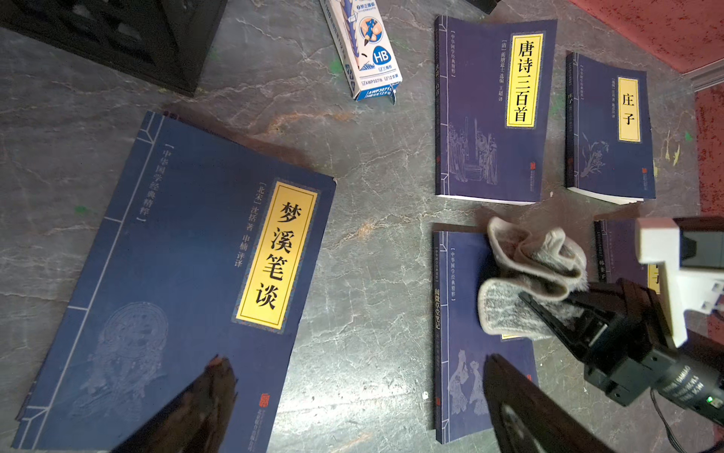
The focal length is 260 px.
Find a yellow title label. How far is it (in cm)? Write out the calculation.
Pixel: (270, 282)
Edges: (256, 249), (299, 261)
Span in pixels = √((299 - 256)² + (261 - 249)²) = 45 px
Physical span ≈ 3.0 cm
Distance from the camera = focal length · physical span / span in pixels = 260 · 3.0 / 45 = 17.3 cm
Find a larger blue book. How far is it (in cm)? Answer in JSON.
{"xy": [464, 260], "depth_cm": 26.4}
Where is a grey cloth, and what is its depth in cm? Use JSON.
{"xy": [541, 261], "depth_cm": 24.7}
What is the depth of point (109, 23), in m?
0.14
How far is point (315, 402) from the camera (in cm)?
20.8
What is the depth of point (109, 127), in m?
0.17
